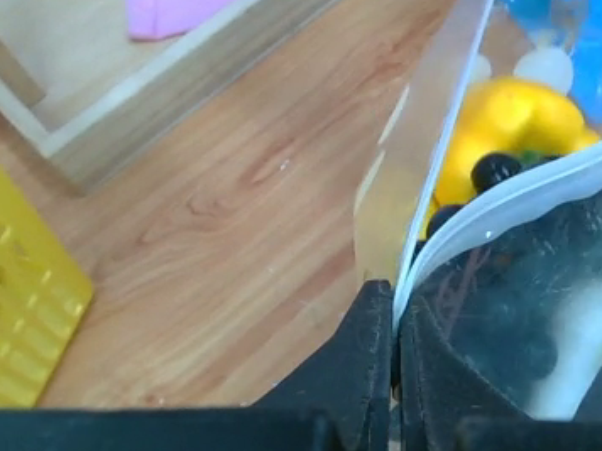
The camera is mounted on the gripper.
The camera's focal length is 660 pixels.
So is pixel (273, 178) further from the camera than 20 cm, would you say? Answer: yes
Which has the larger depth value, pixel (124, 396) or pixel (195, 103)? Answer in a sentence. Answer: That would be pixel (195, 103).
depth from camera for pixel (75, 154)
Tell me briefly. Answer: Looks like 46.6 cm.
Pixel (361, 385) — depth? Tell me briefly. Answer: 9.0 cm or so.
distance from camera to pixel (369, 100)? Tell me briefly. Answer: Roughly 49.2 cm.
